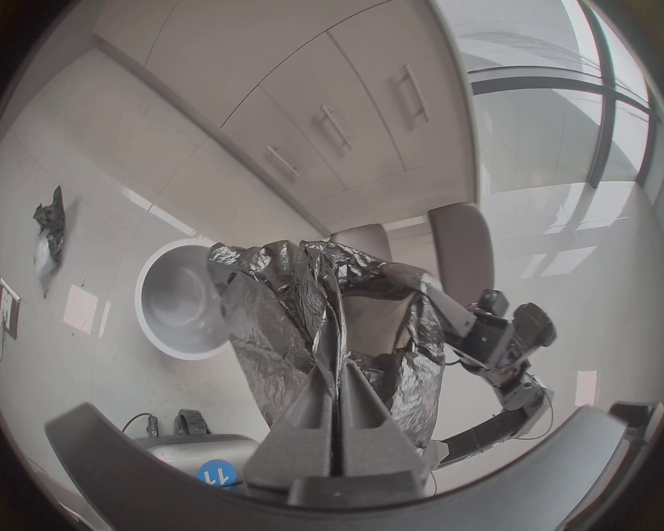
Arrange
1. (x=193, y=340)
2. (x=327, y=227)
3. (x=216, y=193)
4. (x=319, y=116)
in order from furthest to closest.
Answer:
(x=327, y=227) → (x=216, y=193) → (x=319, y=116) → (x=193, y=340)

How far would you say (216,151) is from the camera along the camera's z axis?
55.1 centimetres

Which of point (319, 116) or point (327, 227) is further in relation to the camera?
point (327, 227)

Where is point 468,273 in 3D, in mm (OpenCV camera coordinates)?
(472, 29, 536)

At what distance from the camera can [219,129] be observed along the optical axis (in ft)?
1.494

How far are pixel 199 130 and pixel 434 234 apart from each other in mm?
943

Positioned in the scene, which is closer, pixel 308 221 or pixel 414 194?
pixel 414 194

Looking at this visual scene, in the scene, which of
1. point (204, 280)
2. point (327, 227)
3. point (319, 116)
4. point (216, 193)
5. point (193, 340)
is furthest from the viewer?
point (327, 227)

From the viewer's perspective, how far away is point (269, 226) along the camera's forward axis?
0.747 m

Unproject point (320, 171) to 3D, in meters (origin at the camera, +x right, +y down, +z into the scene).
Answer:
(-0.040, -0.330, 0.594)

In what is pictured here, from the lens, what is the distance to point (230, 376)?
1.736ft

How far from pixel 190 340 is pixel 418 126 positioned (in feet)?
2.556

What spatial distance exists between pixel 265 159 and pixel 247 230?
274 millimetres

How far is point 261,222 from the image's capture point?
0.714 metres

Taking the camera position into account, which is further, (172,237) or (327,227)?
(327,227)

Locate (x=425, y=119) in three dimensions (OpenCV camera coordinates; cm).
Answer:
(24.0, -37.7, 35.5)

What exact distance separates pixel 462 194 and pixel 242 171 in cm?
85.6

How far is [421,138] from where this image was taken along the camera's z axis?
16.14 inches

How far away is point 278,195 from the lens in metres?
0.804

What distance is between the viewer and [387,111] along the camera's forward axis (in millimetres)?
366

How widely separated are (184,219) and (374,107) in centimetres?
63.5

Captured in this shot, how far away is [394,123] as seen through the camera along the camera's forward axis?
392 millimetres

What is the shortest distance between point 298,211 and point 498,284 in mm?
1209
